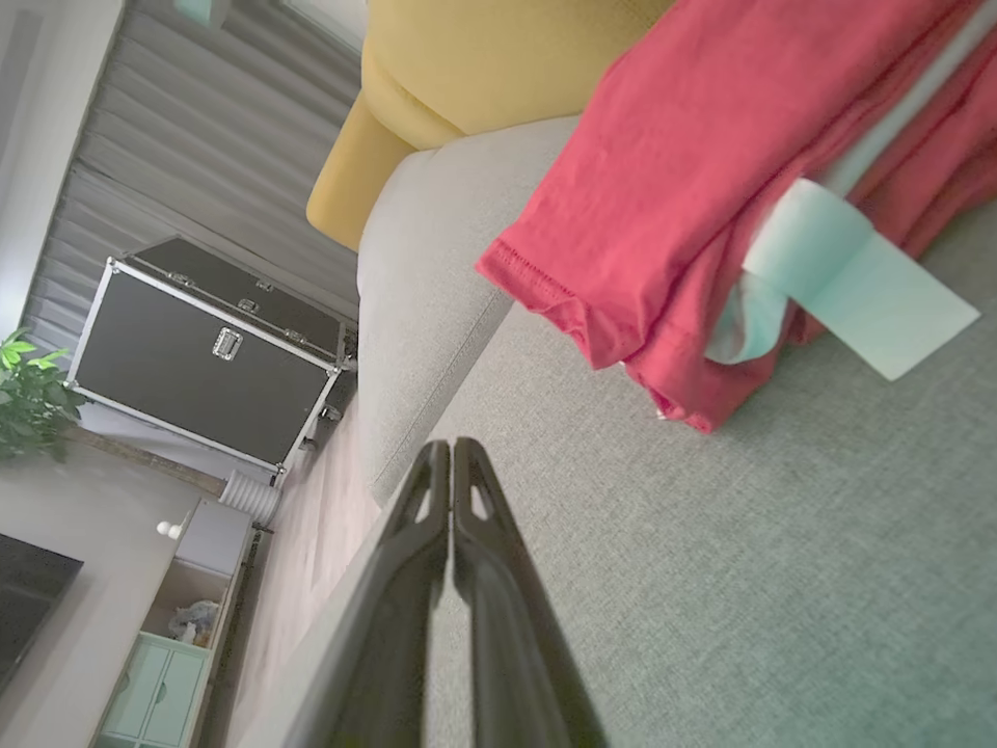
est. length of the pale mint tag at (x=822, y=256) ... 5.5 cm
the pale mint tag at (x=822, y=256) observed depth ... 13.2 cm
